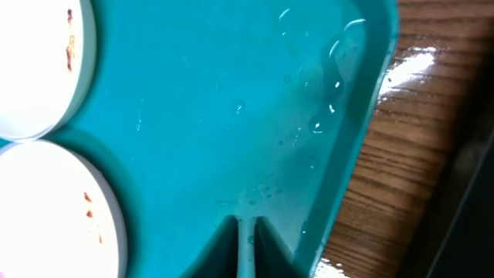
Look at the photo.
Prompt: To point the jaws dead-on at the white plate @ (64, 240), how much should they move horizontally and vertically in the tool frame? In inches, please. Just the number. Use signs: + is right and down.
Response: (-7.0, +4.8)

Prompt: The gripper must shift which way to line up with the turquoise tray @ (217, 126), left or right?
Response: left

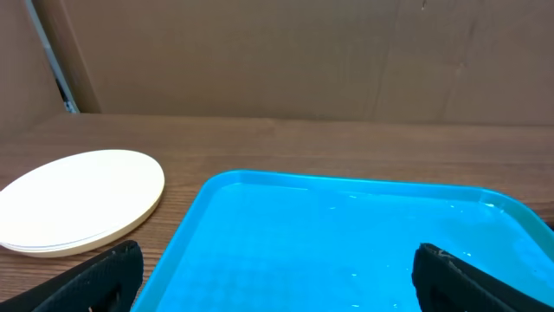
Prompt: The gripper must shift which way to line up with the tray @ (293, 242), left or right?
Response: right

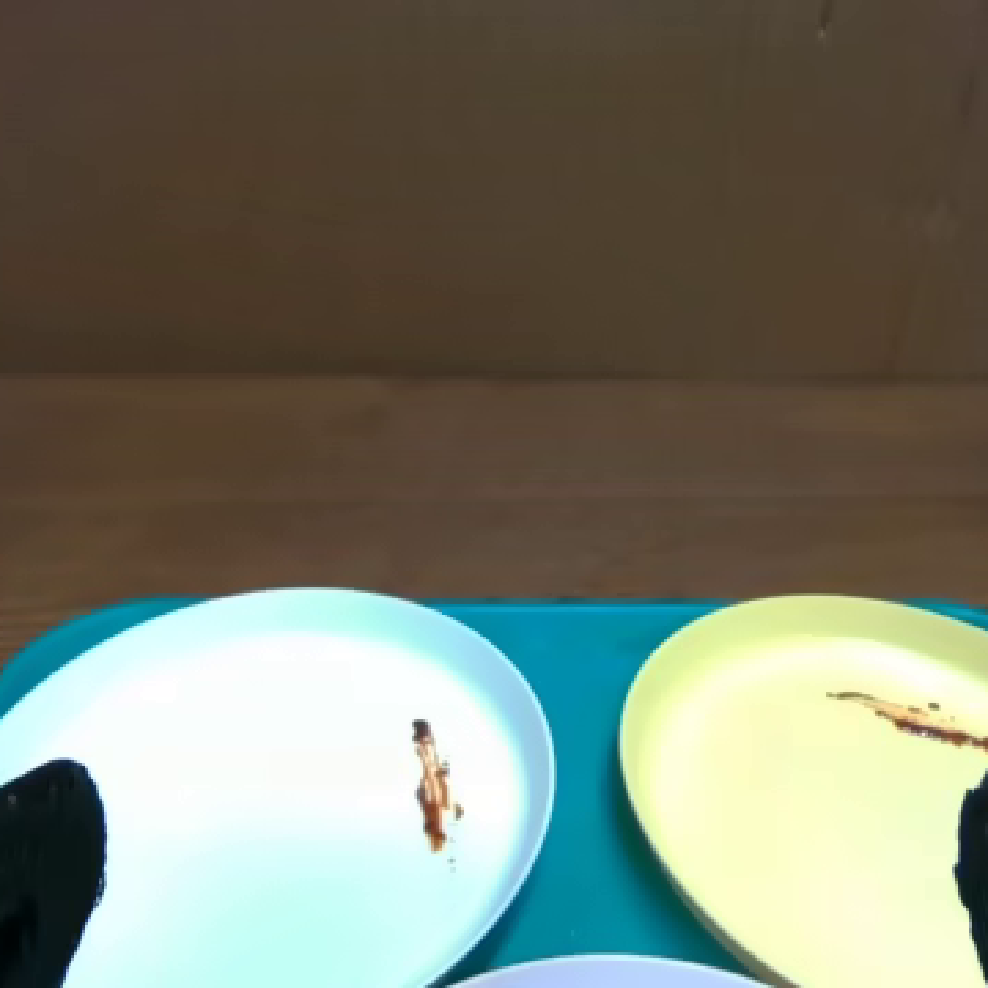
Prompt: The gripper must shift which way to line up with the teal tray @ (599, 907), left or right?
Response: right

